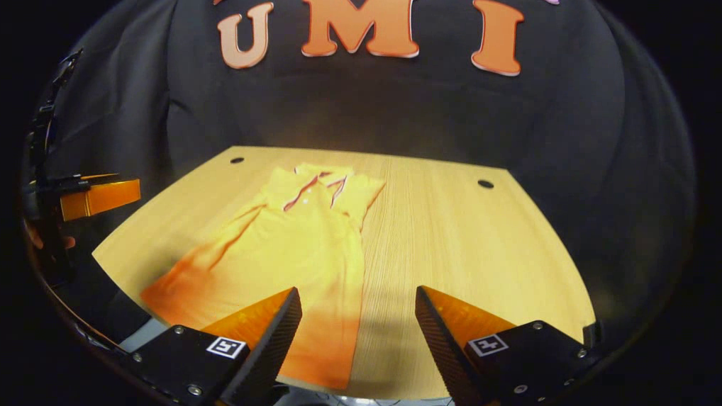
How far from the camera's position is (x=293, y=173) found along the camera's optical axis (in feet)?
1.952

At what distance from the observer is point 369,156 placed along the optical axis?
0.752 meters

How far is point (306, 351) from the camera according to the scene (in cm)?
21.2

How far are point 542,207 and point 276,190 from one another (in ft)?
2.938

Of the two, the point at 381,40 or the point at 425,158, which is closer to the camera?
the point at 381,40

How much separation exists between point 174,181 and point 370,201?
929 millimetres

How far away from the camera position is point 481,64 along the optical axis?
459 mm

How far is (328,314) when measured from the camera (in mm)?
263

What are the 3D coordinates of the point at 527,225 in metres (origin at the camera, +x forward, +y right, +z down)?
(0.419, 0.383, 0.064)

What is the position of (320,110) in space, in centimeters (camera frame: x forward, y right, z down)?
(67.7, -13.2, -34.4)

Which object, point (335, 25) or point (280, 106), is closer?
point (335, 25)

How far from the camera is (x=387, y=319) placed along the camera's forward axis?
26.0cm

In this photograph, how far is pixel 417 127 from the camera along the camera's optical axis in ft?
2.171

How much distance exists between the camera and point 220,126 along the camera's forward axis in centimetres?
74.1

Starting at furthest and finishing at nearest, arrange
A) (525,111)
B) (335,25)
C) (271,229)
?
(525,111) > (335,25) > (271,229)

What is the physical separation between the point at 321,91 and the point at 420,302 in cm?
70.5

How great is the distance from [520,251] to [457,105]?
0.494 m

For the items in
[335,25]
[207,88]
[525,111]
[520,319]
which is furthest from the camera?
[207,88]

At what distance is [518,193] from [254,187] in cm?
74.1

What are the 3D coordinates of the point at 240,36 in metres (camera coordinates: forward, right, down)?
(0.497, -0.419, -0.658)

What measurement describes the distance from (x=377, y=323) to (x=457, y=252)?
7.80 inches

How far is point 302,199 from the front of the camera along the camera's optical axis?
494mm

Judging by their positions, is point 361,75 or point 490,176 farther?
point 490,176
